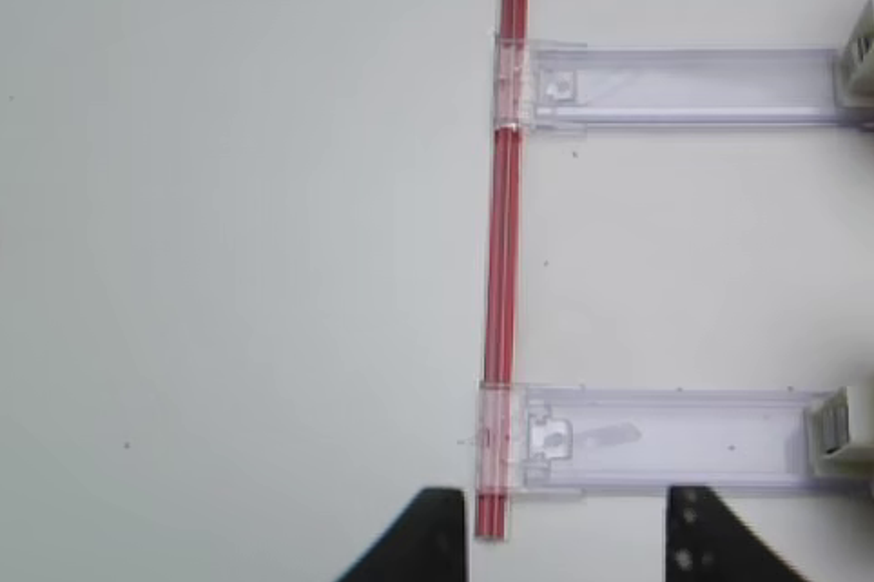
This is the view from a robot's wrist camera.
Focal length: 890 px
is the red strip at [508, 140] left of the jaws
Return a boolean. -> true
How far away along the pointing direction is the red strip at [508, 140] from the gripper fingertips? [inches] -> 10 inches
